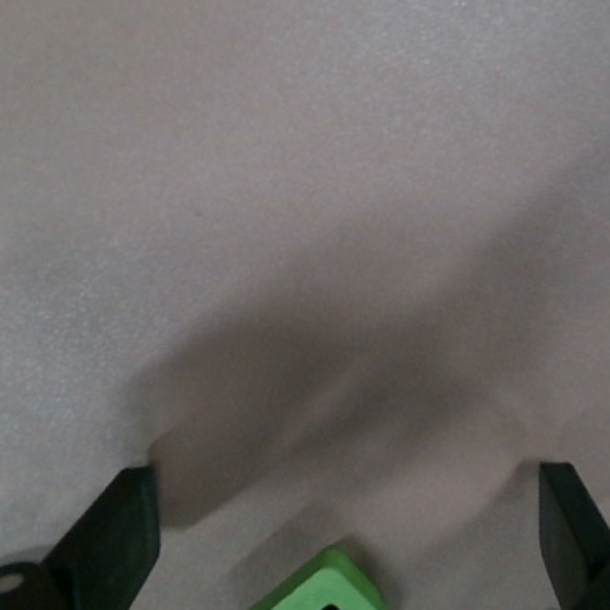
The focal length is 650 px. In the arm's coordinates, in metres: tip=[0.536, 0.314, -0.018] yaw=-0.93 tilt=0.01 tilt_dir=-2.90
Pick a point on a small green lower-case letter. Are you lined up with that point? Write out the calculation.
Small green lower-case letter: pixel (329, 602)
Spot straight below the gripper: (348, 476)
Error right in the image ≈ -0.003 m
Error up in the image ≈ -0.020 m
Image right, in the arm's axes = (cos(yaw), sin(yaw)) = (cos(-0.93), sin(-0.93)) = (0.598, -0.802)
Image up, in the arm's axes = (-sin(yaw), cos(yaw)) = (0.802, 0.598)
Move = error right × image right + error up × image up = -0.003 × (0.598, -0.802) + (-0.020) × (0.802, 0.598) = (-0.018, -0.010) m
Target = tip + move = (0.536, 0.314) + (-0.018, -0.010) = (0.518, 0.304) m
Length of the move = √((-0.018)² + (-0.010)²) = 0.021 m
Lined up (within 0.02 m)? 0.021 ≥ 0.02, so no
